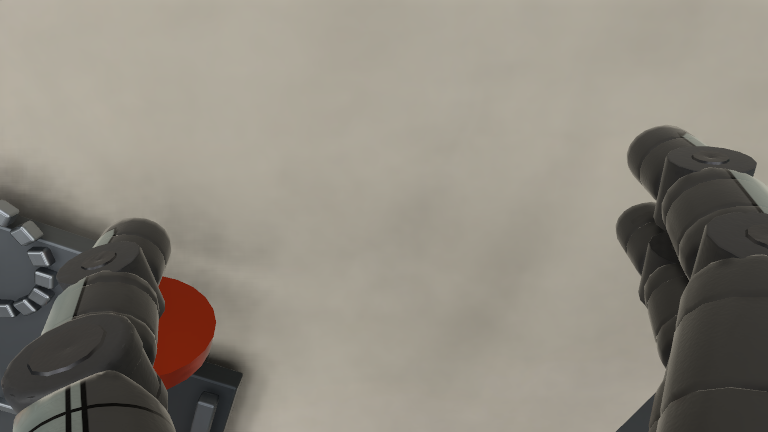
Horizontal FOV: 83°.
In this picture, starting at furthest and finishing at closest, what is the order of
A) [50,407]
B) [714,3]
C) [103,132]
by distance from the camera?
[103,132] > [714,3] > [50,407]

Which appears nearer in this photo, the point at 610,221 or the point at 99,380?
the point at 99,380

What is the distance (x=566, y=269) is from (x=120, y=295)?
229 millimetres

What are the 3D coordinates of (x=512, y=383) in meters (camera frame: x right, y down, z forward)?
(0.088, 0.115, 0.300)

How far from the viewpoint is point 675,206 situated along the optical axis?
8.8 cm

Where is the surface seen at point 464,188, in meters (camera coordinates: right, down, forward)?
(0.043, -0.015, 0.234)

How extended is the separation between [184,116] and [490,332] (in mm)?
219

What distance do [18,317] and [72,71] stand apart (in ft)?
0.530

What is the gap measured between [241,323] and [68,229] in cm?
11.7

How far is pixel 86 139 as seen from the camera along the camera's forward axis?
23.5 cm

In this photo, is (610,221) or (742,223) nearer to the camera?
(742,223)

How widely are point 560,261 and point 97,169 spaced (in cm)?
26.6

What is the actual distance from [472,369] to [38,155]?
0.953 feet

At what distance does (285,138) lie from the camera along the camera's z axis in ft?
0.747

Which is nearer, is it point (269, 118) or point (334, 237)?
point (269, 118)

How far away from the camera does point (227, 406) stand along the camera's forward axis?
297mm

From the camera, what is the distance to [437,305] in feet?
0.895

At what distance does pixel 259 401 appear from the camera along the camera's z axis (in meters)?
0.326

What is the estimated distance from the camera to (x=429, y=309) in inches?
10.81

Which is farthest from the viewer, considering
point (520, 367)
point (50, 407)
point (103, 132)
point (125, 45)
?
point (520, 367)

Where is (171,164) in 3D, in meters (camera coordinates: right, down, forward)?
(-0.116, -0.028, 0.239)

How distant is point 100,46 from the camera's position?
212 millimetres

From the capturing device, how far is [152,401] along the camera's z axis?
7.1cm
